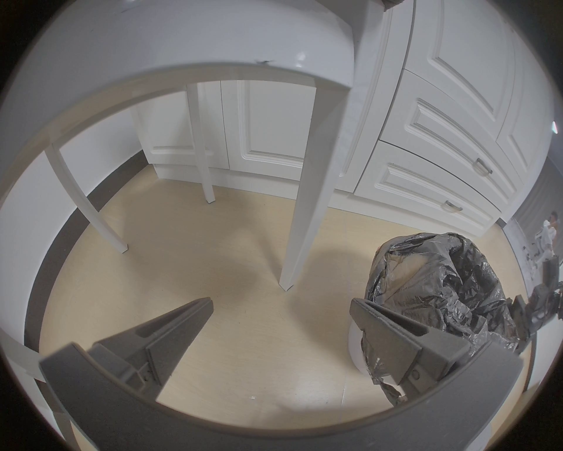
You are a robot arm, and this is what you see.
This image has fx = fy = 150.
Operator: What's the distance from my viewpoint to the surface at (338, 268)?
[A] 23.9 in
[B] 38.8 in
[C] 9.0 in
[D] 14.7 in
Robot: D
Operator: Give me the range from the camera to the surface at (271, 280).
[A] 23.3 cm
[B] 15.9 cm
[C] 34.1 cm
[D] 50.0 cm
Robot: C
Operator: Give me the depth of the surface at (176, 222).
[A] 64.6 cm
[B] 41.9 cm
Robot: B
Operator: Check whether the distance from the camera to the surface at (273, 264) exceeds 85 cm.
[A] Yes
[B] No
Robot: B
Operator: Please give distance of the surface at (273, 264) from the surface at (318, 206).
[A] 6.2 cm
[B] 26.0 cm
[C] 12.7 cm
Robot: B
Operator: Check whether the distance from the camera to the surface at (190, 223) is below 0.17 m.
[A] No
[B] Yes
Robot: A
